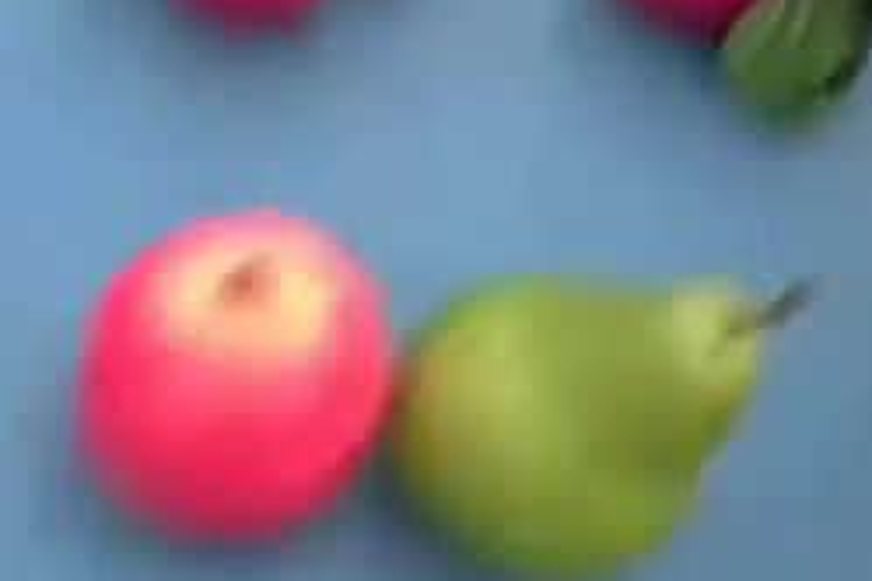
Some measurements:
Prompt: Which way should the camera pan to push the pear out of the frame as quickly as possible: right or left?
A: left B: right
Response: A

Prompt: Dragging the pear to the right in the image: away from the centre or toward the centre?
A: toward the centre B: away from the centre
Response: B

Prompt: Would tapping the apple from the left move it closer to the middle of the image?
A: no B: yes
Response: B

